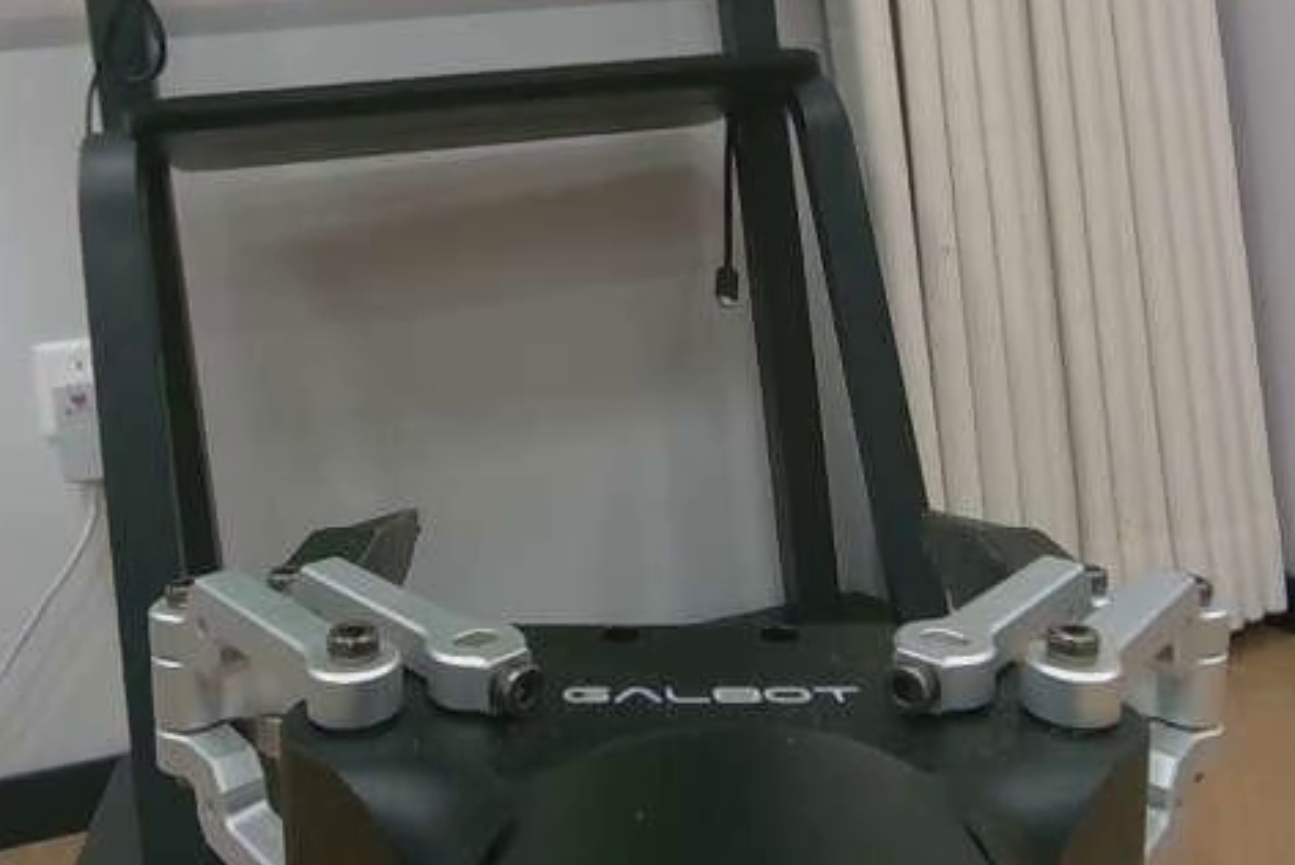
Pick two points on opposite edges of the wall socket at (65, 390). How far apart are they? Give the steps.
True size: about 12.1 cm
Edges: (61, 341), (73, 480)
Size in pixels = sqrt((73 - 61)^2 + (480 - 341)^2) = 140 px
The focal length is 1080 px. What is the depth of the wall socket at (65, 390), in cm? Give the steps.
Depth = focal length * true size / size in pixels = 1080 * 12.1 / 140 = 93.3 cm
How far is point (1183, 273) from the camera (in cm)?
100.3
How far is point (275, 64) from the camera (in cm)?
96.4
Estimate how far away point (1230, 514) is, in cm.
102.0
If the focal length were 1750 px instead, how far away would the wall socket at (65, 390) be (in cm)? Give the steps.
Depth = focal length * true size / size in pixels = 1750 * 12.1 / 140 = 151.2 cm
